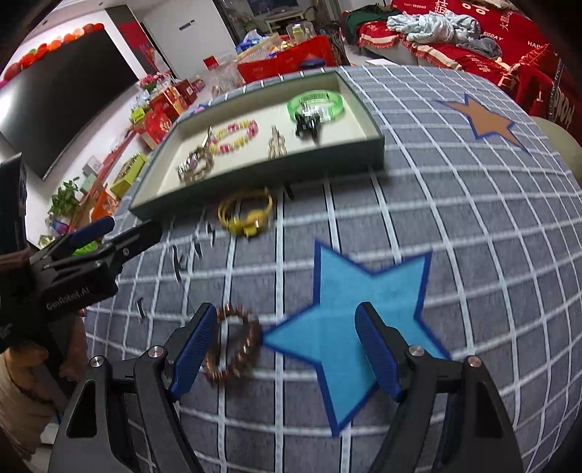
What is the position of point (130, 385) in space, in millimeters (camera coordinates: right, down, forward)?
(-59, 52, 58)

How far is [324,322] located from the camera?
0.14m

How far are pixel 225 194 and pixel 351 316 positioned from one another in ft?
0.53

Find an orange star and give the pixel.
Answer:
(480, 122)

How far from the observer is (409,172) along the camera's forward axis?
0.571ft

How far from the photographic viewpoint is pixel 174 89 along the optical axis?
1.91 m

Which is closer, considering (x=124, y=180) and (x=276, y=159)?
(x=276, y=159)

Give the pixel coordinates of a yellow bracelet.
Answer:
[247,215]

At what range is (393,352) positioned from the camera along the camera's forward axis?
0.07 meters

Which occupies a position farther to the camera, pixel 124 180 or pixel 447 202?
pixel 124 180

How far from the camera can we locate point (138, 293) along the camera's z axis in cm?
20.2

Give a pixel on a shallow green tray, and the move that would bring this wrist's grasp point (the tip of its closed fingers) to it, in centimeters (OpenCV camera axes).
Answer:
(254, 182), offset (-2.9, -9.8, 7.2)

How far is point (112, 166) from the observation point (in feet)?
4.51

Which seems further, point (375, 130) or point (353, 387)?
point (375, 130)

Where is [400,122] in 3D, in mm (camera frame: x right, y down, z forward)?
(139, -152, 211)

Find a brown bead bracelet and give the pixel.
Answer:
(232, 344)

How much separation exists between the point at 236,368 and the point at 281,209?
13.3 centimetres

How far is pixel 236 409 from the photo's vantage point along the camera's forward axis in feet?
0.41

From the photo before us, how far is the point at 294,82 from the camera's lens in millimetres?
278

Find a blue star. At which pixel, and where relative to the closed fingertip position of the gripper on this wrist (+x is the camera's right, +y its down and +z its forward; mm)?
(341, 327), offset (35, 14, 5)

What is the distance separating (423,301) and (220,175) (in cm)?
19.3

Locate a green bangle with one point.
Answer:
(316, 106)

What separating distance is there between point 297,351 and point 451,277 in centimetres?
11.8
